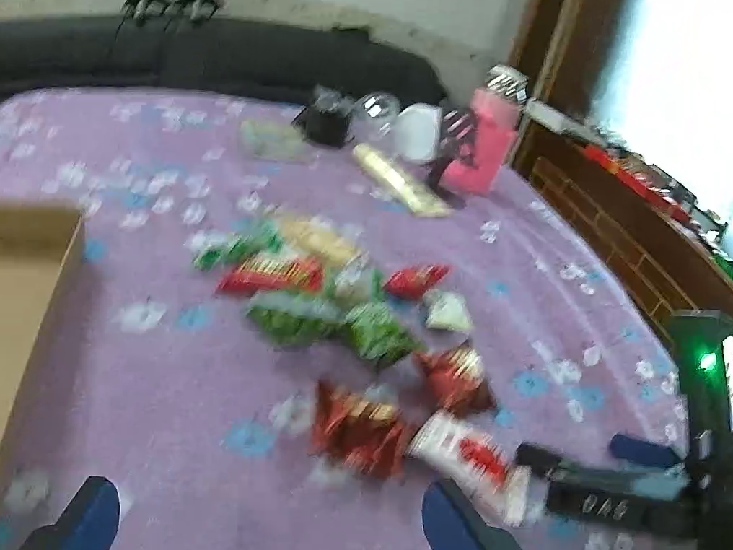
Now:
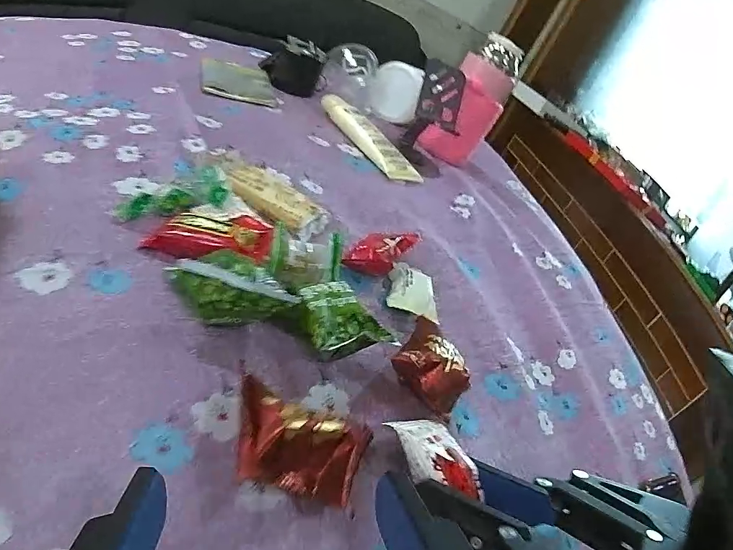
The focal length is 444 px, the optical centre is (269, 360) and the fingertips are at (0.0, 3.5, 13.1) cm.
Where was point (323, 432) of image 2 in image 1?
[377, 420]
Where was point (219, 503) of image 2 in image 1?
[296, 481]
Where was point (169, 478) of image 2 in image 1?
[254, 464]
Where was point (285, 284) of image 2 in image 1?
[336, 310]
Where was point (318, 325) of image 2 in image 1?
[362, 338]
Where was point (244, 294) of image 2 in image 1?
[303, 320]
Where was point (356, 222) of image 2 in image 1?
[393, 258]
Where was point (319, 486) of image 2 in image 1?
[376, 463]
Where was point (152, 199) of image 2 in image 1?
[220, 251]
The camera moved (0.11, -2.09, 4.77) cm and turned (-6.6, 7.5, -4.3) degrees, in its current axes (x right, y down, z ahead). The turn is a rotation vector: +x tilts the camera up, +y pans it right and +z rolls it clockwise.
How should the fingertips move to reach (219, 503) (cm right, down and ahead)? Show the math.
In image 1: (296, 481)
Lens distortion: small
With the camera's turn undone = (296, 481) rotated by (6.6, -7.5, 4.3) degrees = (231, 427)
Parallax in y = 427 - 503 = -76 px
Pixels from centre = 427 - 360 = 67 px
Depth = (focal length · move down - pixels from centre · move ahead) / parallax = (444 · (-2.09) - 67 · 4.77) / (-76) = (-927.96 - 319.59) / (-76) = -1247.55 / (-76) = 16.4 cm
Right of the camera ≈ -1.9 cm
Down from the camera ≈ 5.5 cm
From the fingertips = (right, down, depth) - fingertips = (-1.9, 5.5, 16.4) - (0.0, 3.5, 13.1) = (-1.9, 2.0, 3.3) cm
Between the fingers? no
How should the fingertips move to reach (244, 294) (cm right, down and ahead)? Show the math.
In image 1: (303, 320)
Lens distortion: small
With the camera's turn undone = (303, 320) rotated by (6.6, -7.5, 4.3) degrees = (250, 268)
Parallax in y = 268 - 294 = -26 px
Pixels from centre = 268 - 360 = -92 px
Depth = (focal length · move down - pixels from centre · move ahead) / parallax = (444 · (-2.09) - (-92) · 4.77) / (-26) = (-927.96 - (-438.84)) / (-26) = -489.12 / (-26) = 18.8 cm
Right of the camera = (x - centre x) · depth / focal length = (244 - 269) · 18.8 / 444 = -1.1 cm
Down from the camera = (y - centre y) · depth / focal length = (294 - 360) · 18.8 / 444 = -2.8 cm
From the fingertips = (right, down, depth) - fingertips = (-1.1, -2.8, 18.8) - (0.0, 3.5, 13.1) = (-1.1, -6.3, 5.7) cm
Between the fingers? no
